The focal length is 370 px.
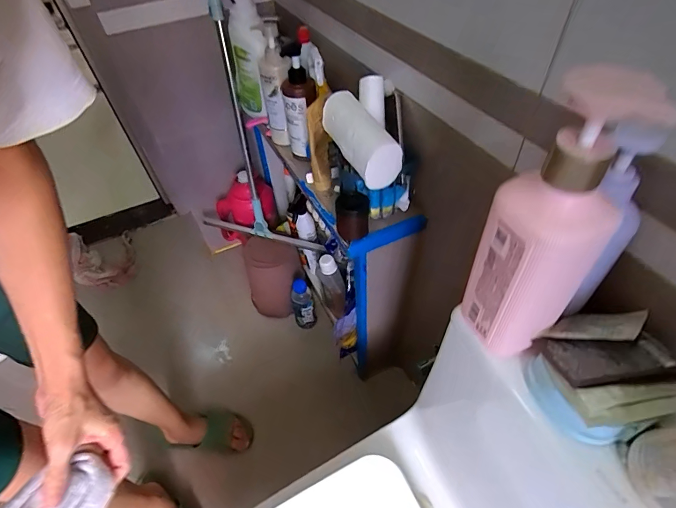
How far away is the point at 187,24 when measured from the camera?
1047mm

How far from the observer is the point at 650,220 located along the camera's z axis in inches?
12.96

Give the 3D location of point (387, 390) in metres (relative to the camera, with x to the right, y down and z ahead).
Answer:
(0.162, 0.444, 1.212)

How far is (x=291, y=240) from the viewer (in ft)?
3.80

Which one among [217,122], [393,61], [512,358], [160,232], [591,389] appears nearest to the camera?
[591,389]

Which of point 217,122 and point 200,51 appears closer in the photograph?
point 200,51

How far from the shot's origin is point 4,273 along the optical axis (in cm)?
35.7

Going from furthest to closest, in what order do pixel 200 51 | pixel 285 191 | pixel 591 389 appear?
pixel 285 191 > pixel 200 51 > pixel 591 389

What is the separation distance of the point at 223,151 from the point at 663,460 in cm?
125.9

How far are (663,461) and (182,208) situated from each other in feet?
5.15

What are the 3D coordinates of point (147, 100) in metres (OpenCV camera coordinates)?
(-0.647, -0.520, 1.264)

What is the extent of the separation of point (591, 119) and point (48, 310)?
48.7 centimetres

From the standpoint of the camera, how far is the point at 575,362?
1.055 feet

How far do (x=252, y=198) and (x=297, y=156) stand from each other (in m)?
0.37

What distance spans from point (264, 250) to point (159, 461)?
63.7 cm

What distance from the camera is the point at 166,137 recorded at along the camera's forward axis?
1.31 m

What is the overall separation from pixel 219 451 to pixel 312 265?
60.3cm

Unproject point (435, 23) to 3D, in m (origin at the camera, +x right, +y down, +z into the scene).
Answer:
(0.120, -0.285, 0.461)

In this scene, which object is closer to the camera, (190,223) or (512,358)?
(512,358)

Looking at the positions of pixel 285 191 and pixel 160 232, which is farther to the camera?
pixel 160 232

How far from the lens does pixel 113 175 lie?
167.8 centimetres

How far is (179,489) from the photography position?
3.073ft

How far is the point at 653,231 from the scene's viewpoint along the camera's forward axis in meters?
0.33
